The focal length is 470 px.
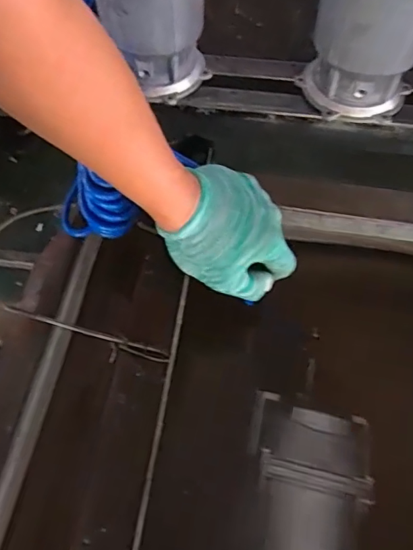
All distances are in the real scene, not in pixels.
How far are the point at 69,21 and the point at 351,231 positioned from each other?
0.39 metres

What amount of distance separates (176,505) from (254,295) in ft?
0.96

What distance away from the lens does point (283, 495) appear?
0.48m

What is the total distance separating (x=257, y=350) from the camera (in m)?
0.59

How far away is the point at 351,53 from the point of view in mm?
471

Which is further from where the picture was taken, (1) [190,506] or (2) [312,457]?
(1) [190,506]

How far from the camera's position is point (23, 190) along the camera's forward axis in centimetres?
158.6

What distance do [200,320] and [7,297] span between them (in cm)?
89.9

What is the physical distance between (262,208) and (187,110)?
0.738ft

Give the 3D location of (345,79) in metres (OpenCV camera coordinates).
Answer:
(0.161, -0.225, 0.514)

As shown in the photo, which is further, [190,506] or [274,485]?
[190,506]

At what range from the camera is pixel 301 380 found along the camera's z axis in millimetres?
576

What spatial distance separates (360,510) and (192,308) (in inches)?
10.33

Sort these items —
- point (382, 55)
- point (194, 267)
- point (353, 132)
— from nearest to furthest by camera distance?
point (194, 267) < point (382, 55) < point (353, 132)

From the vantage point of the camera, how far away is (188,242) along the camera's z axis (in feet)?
1.30

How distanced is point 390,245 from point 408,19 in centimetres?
24.1

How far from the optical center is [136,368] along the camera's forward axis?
425 mm

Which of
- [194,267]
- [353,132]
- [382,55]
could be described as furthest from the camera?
[353,132]

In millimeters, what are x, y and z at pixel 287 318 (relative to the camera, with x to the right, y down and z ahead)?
(96, 49, 586)

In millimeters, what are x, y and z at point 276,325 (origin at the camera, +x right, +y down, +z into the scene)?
(83, 57, 589)

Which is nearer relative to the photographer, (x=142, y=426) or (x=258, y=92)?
(x=142, y=426)

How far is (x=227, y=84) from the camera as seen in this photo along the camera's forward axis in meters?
0.59

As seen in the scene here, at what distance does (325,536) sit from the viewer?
47.5cm
